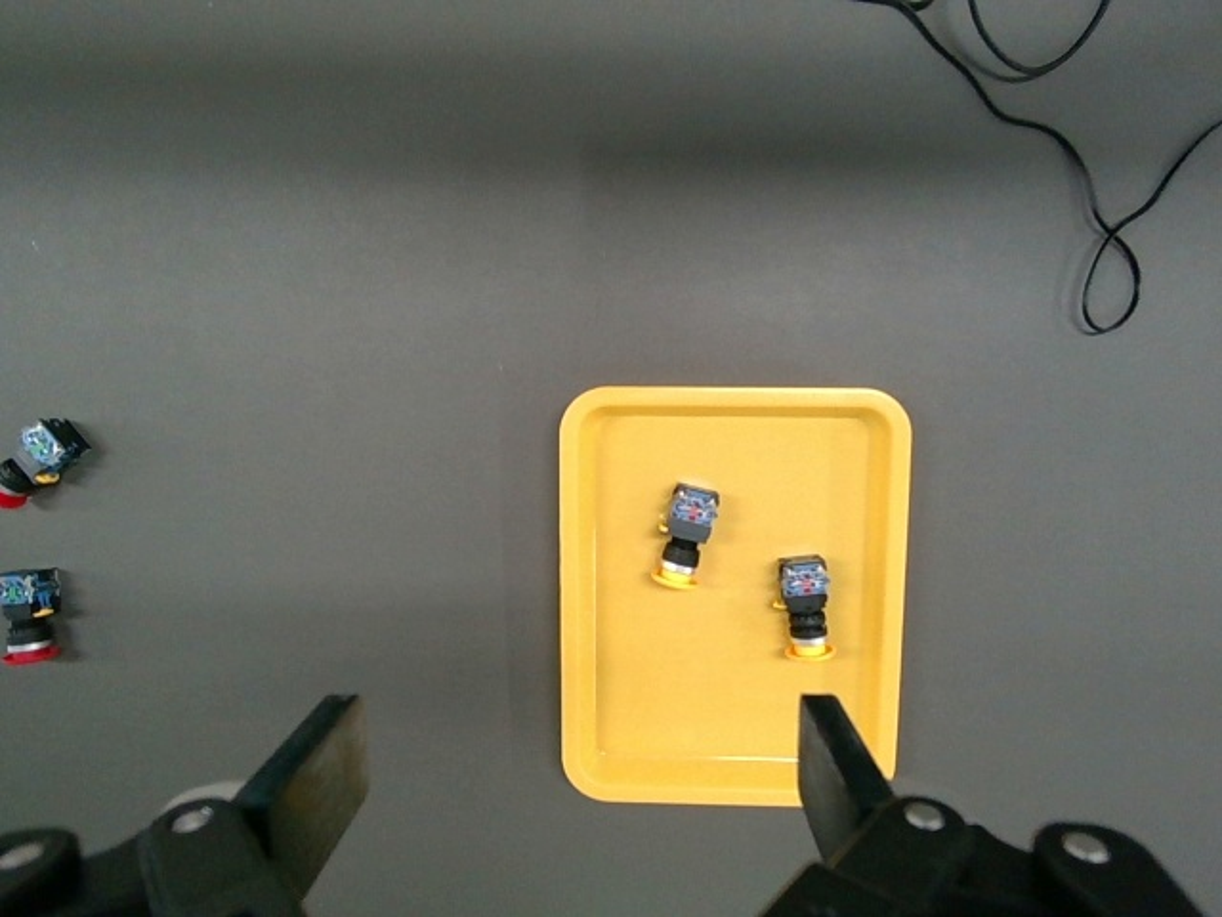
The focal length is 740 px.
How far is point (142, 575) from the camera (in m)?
0.632
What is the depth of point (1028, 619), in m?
0.592
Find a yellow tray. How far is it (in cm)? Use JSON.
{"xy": [680, 686], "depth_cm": 61.4}
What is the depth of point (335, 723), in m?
0.137
